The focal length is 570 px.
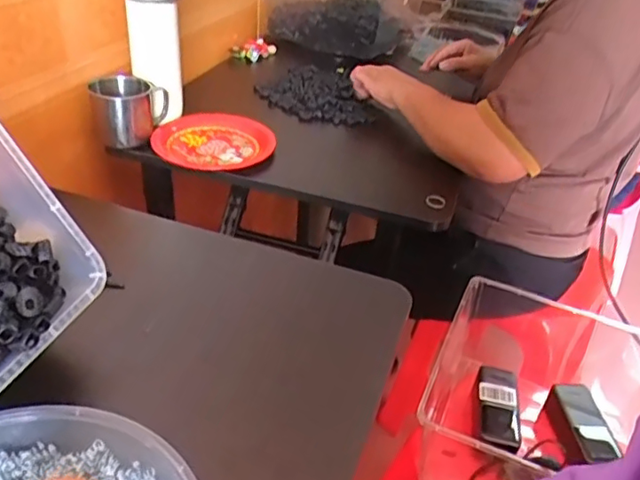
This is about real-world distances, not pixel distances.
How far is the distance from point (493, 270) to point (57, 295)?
70.2 cm

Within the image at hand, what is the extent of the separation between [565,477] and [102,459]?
0.967 ft

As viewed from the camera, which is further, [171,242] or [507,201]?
[507,201]

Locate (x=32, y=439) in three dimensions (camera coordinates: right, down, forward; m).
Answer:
(-0.198, 0.138, 0.395)

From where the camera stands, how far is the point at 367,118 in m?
0.953

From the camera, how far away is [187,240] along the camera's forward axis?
630 mm

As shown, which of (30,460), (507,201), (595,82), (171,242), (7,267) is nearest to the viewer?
(30,460)

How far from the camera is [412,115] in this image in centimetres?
84.8

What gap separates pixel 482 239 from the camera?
0.948 metres

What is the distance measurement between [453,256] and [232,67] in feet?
1.863

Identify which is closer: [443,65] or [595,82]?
[595,82]

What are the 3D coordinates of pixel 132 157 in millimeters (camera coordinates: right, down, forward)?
(-271, -119, 830)

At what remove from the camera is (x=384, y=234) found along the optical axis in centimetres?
99.1

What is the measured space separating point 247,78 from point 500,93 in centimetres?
51.2

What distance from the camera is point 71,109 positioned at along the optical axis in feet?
2.534

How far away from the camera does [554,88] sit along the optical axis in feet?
2.446

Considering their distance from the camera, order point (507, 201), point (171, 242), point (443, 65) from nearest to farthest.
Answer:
1. point (171, 242)
2. point (507, 201)
3. point (443, 65)

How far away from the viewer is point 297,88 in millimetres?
997

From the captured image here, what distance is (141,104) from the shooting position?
0.778m

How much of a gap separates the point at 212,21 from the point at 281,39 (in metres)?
0.174

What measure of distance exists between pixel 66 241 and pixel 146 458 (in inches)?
7.39

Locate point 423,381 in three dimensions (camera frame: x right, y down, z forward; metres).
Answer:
(0.223, 0.304, 1.220)
